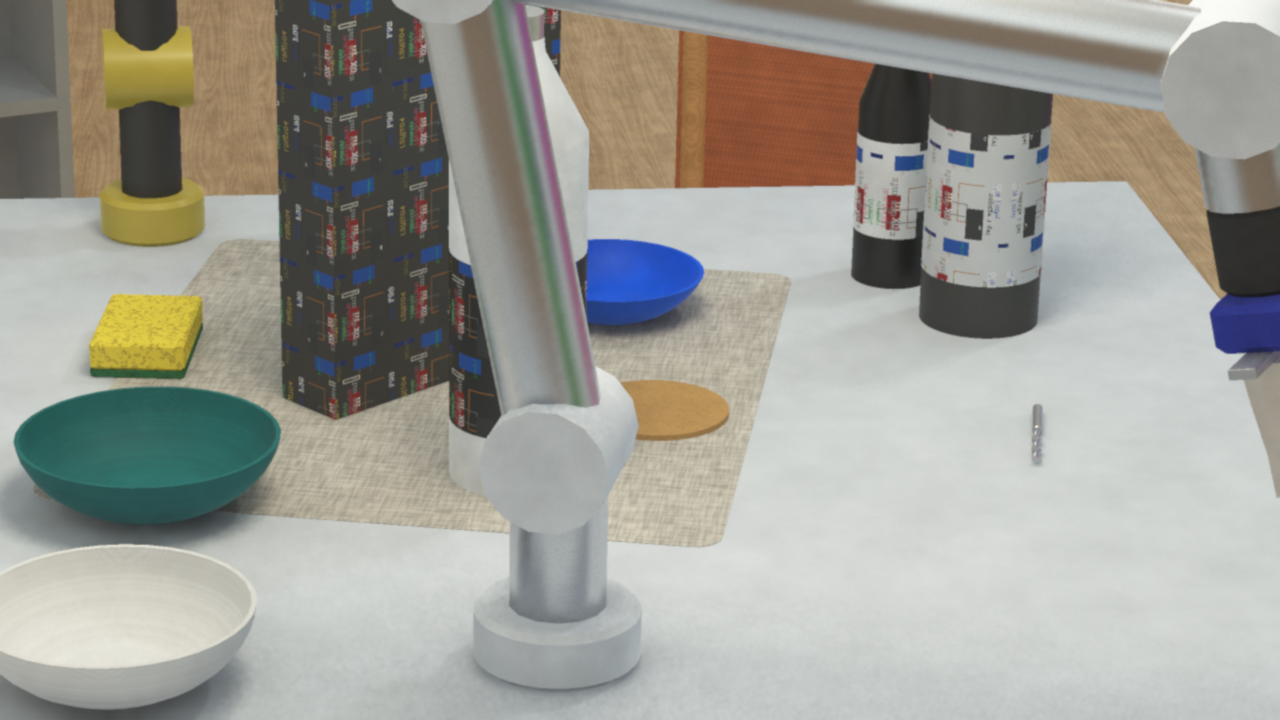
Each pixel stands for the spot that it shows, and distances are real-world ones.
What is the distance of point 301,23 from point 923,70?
56.1 centimetres

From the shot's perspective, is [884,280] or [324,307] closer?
[324,307]

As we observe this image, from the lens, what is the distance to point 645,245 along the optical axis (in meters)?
2.505

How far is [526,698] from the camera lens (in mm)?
1875

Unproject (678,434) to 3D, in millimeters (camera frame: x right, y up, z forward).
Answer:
(26, -50, 2230)

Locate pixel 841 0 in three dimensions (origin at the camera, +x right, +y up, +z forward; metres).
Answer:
(0.105, 0.187, 1.731)

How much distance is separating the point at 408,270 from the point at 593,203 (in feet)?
1.480

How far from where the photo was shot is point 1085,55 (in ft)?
5.635

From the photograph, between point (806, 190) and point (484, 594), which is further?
point (806, 190)

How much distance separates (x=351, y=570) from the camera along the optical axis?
79.89 inches

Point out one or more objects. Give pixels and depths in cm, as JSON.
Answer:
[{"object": "bottle", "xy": [891, 178], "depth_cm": 248.6}]

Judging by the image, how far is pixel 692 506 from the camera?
2129mm

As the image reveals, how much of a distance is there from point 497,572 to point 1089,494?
404mm

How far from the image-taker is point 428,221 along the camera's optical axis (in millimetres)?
2263

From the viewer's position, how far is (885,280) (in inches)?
99.03

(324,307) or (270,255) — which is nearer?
(324,307)

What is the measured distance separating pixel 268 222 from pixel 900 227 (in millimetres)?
508

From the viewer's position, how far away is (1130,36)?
67.48 inches
